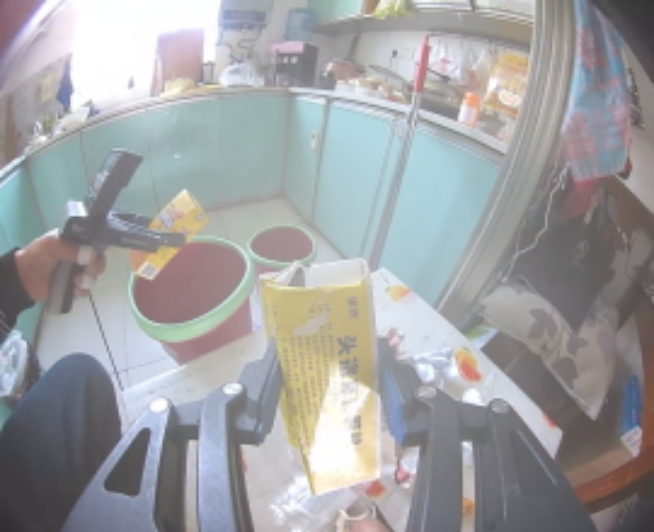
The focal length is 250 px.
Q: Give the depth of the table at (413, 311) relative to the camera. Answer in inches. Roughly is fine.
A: 17 inches
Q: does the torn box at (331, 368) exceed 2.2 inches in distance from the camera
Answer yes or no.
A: yes
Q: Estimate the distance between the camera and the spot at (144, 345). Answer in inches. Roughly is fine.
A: 29 inches
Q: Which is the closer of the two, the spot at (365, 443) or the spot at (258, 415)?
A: the spot at (258, 415)
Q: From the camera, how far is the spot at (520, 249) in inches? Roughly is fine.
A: 21 inches
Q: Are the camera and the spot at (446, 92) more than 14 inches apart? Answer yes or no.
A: yes
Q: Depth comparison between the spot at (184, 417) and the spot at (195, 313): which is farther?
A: the spot at (195, 313)
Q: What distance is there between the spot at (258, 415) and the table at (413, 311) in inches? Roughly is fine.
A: 16 inches
